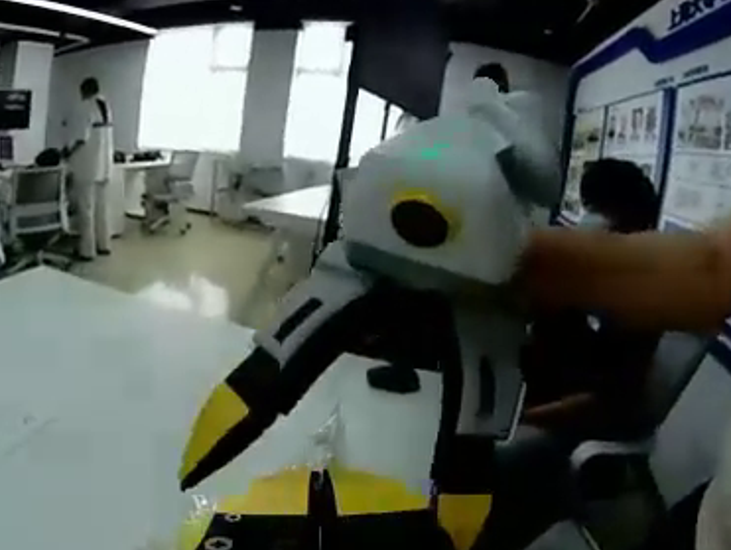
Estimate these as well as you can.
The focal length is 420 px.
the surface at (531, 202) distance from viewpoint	160 millimetres
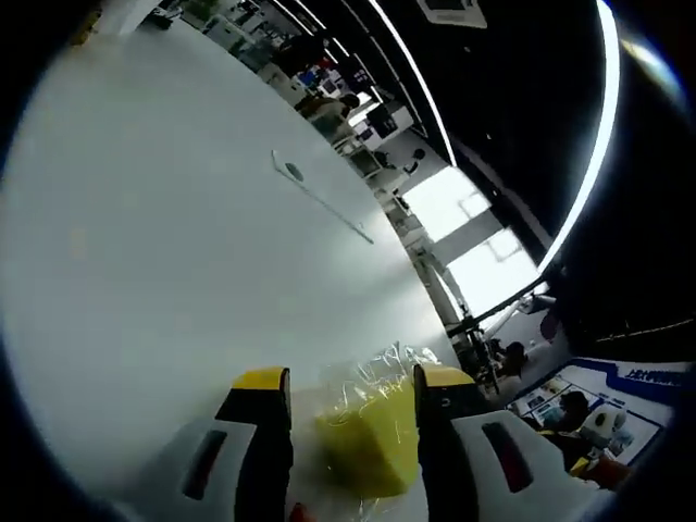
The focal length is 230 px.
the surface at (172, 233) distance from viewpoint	103 millimetres
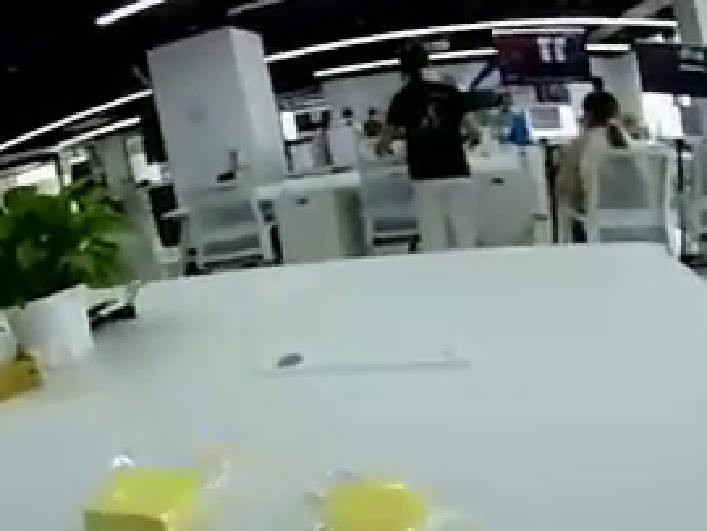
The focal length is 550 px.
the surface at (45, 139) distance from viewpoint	5484 millimetres
